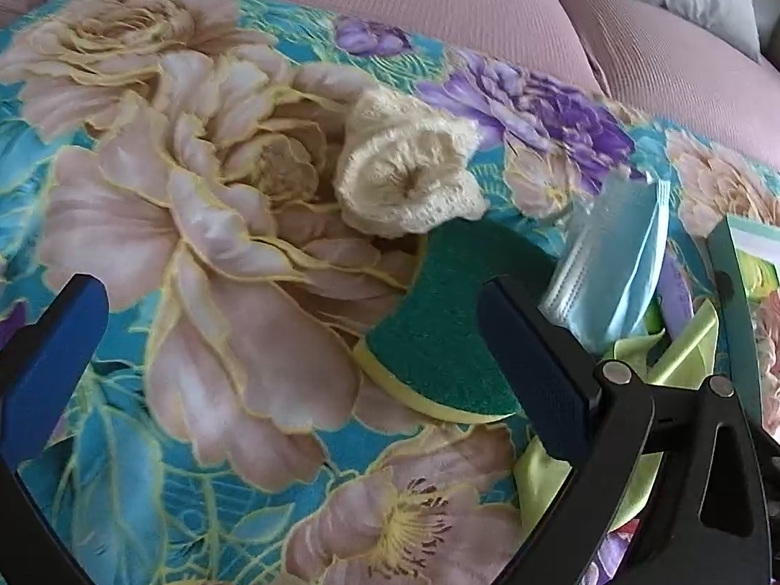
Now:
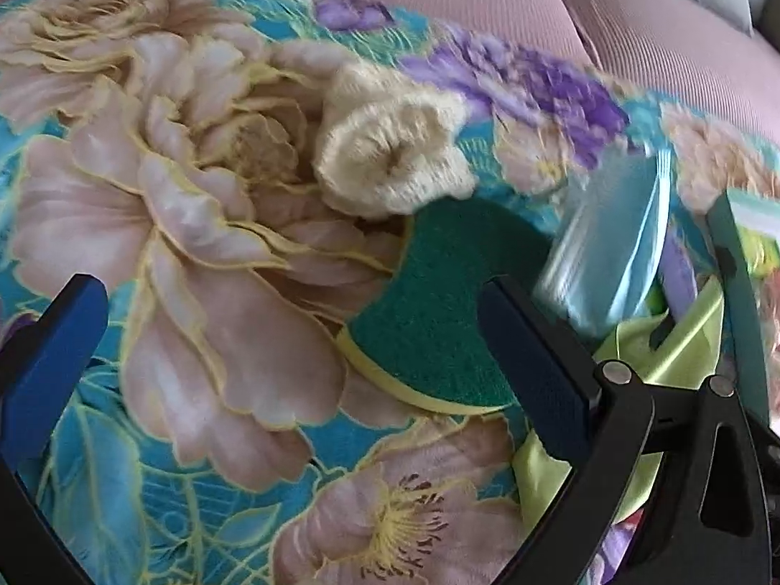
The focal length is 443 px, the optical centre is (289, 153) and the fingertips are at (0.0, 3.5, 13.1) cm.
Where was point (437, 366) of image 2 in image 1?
[446, 377]
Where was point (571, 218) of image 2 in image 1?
[575, 241]
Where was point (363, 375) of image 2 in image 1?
[377, 383]
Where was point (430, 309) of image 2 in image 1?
[442, 324]
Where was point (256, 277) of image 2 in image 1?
[277, 290]
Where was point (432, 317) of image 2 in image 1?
[443, 331]
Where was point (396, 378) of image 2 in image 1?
[407, 386]
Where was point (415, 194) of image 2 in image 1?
[430, 215]
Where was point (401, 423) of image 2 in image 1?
[410, 430]
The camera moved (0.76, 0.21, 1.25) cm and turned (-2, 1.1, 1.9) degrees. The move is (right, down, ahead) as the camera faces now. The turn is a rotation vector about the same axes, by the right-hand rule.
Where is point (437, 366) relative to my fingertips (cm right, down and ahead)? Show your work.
In image 1: (446, 377)
Lens distortion: too large to triangulate
Estimated depth: about 14.7 cm
Right of the camera: about 5.6 cm
Down from the camera: about 8.1 cm
From the fingertips = (right, down, depth) - fingertips = (5.6, 8.1, 14.7) - (0.0, 3.5, 13.1) = (5.6, 4.6, 1.6) cm
Between the fingers? no
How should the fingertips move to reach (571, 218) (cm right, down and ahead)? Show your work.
In image 1: (575, 241)
Lens distortion: too large to triangulate
Estimated depth: about 16.6 cm
Right of the camera: about 12.5 cm
Down from the camera: about 2.9 cm
From the fingertips = (right, down, depth) - fingertips = (12.5, 2.9, 16.6) - (0.0, 3.5, 13.1) = (12.5, -0.6, 3.5) cm
Between the fingers? no
